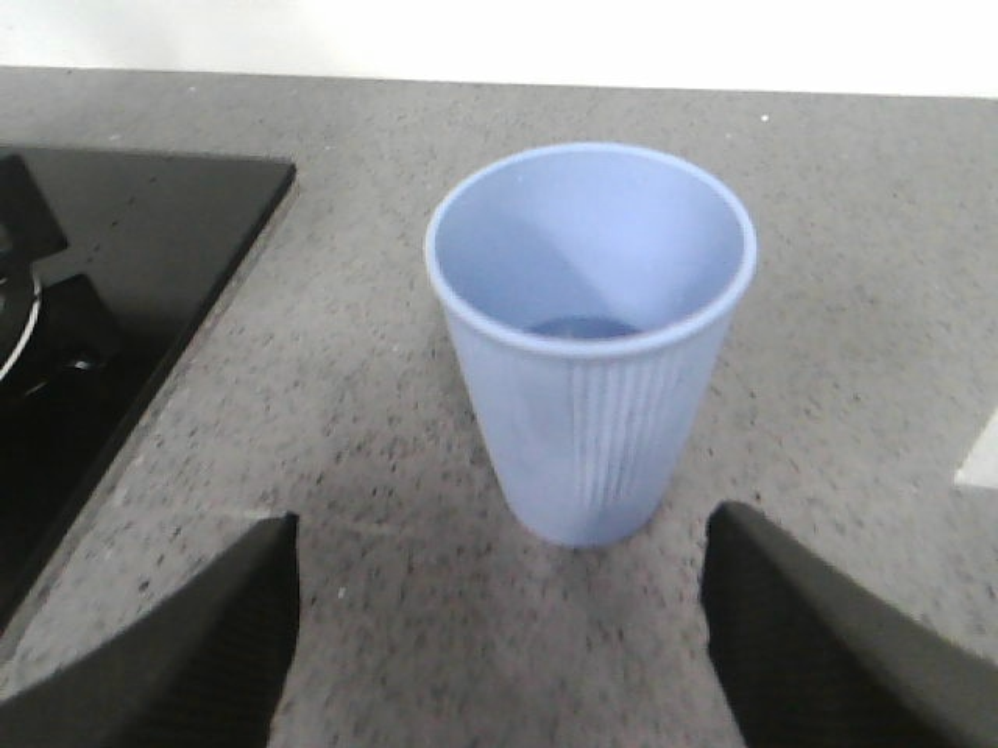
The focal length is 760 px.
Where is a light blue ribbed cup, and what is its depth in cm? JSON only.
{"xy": [593, 345], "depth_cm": 16.7}
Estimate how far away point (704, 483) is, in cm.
26.5
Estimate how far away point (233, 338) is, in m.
0.330
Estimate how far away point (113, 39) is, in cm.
49.9
